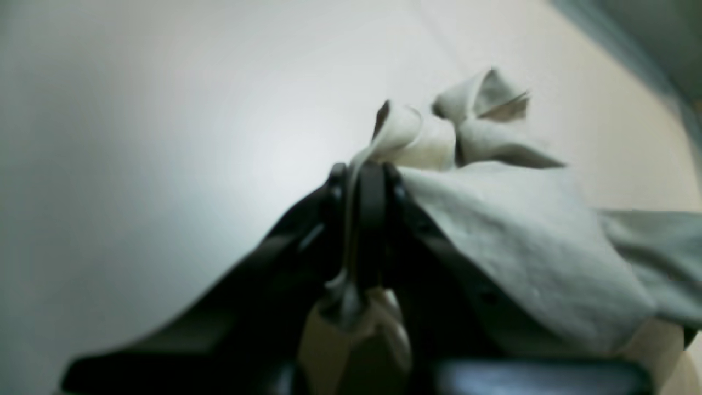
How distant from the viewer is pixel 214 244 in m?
0.18

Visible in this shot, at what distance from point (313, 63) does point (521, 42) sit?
309 mm

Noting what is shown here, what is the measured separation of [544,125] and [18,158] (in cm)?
45.5

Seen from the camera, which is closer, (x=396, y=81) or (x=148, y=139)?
(x=148, y=139)

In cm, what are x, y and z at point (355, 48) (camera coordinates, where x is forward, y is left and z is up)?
(28.4, 0.1, 14.6)

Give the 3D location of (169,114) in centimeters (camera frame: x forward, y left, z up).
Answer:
(20.1, 12.7, 5.8)

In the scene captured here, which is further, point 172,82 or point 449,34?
point 449,34

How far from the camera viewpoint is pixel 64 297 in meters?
0.15

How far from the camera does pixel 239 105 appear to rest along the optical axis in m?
0.22

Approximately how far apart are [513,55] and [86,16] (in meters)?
0.43

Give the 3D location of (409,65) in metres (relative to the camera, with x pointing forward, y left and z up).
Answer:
(0.303, -0.054, 0.138)

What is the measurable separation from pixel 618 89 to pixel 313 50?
48.8 centimetres

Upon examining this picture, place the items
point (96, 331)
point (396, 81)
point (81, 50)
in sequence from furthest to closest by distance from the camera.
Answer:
point (396, 81), point (81, 50), point (96, 331)

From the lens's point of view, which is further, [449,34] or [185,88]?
[449,34]

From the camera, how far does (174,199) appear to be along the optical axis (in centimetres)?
18.3

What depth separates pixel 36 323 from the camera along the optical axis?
142 millimetres

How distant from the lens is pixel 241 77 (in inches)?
9.08

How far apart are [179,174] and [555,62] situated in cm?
48.5

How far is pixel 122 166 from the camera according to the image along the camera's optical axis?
180 millimetres

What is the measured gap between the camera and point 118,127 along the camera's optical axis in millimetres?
187

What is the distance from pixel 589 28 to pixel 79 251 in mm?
723

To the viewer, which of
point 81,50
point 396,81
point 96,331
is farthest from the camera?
point 396,81

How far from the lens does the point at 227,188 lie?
0.645 feet
